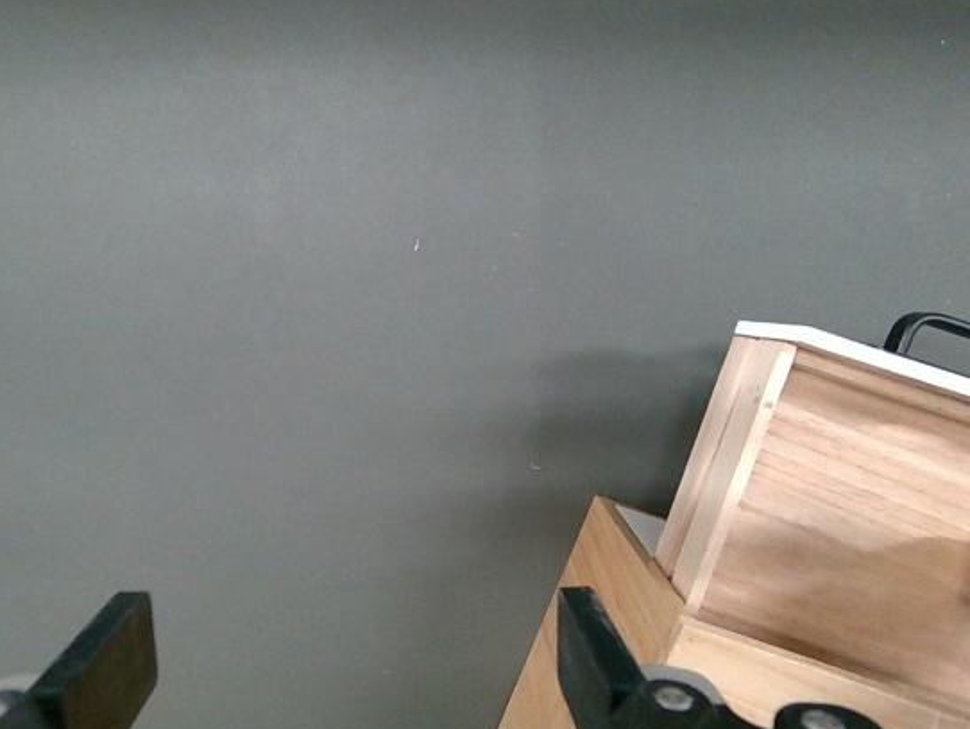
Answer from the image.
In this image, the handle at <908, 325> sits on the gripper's right.
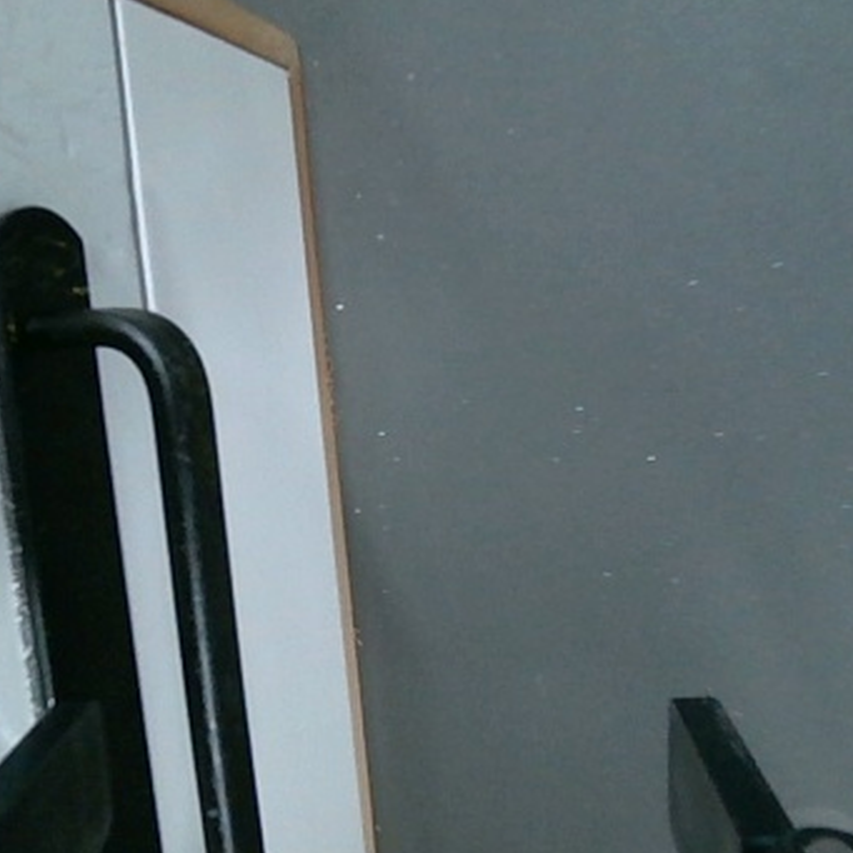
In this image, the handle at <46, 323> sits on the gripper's left.
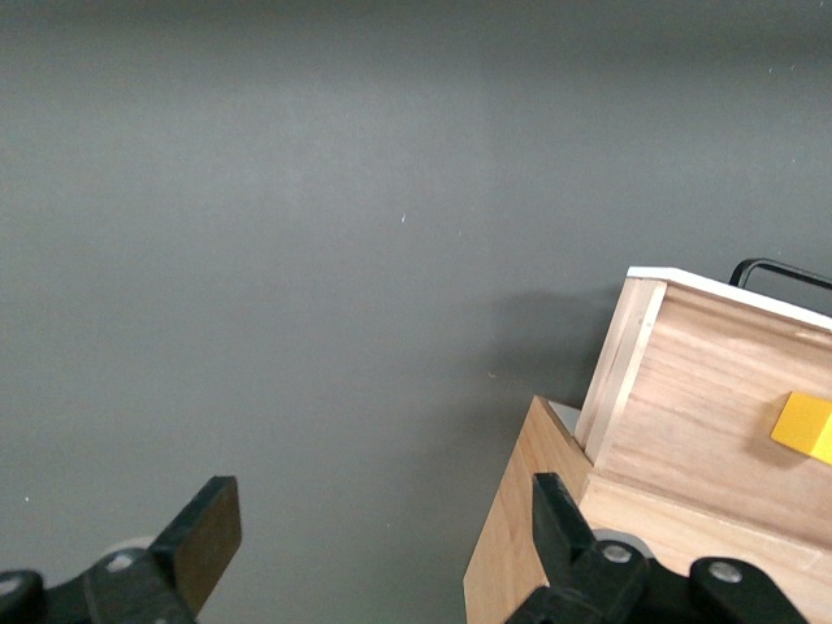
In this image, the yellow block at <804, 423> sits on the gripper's right.
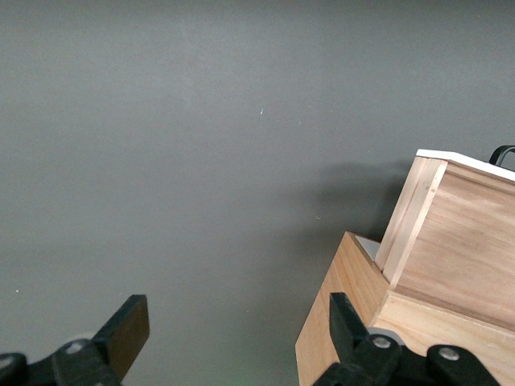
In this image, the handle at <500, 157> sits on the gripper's right.
